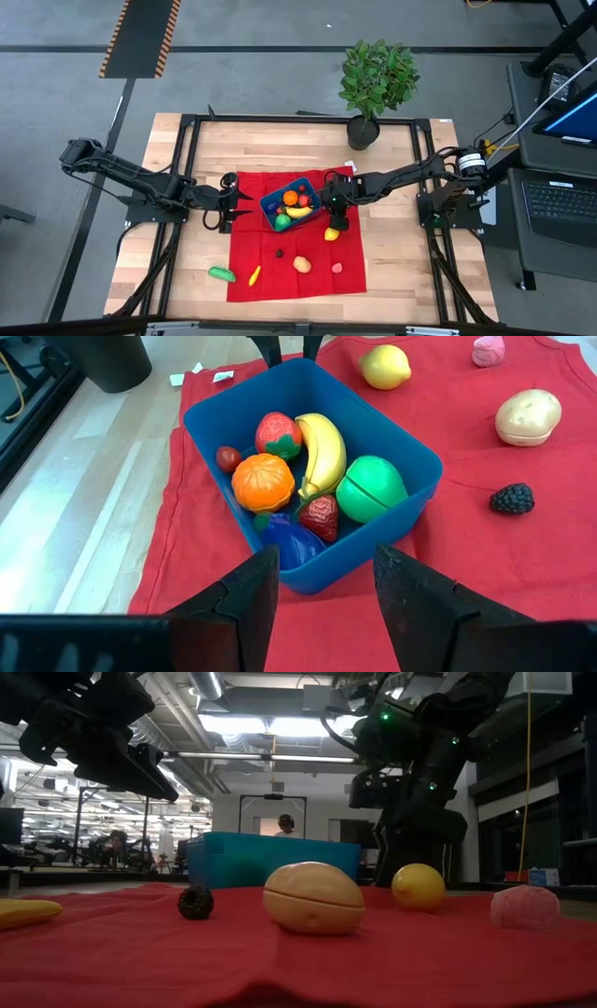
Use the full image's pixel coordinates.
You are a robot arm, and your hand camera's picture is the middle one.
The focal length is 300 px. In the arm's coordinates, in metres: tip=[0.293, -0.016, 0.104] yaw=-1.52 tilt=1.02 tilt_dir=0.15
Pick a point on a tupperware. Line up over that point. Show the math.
Tupperware: at (219, 416)
Where the gripper would land: (344, 640)
Offset right in the picture ~ -0.095 m
Offset up in the picture ~ 0.183 m
Picture right, in the arm's axes = (cos(yaw), sin(yaw)) = (cos(-1.52), sin(-1.52)) = (0.051, -0.999)
Picture up, in the arm's axes = (-sin(yaw), cos(yaw)) = (0.999, 0.051)
Move = offset right * picture right + offset up * picture up = -0.095 * (0.051, -0.999) + 0.183 * (0.999, 0.051) = (0.178, 0.104) m
New position = tip + move = (0.293, -0.016) + (0.178, 0.104) = (0.471, 0.088) m
Distance to move = sqrt(0.178**2 + 0.104**2) = 0.206 m
Lined up already (within 0.02 m)? 0.206 >= 0.02, so no
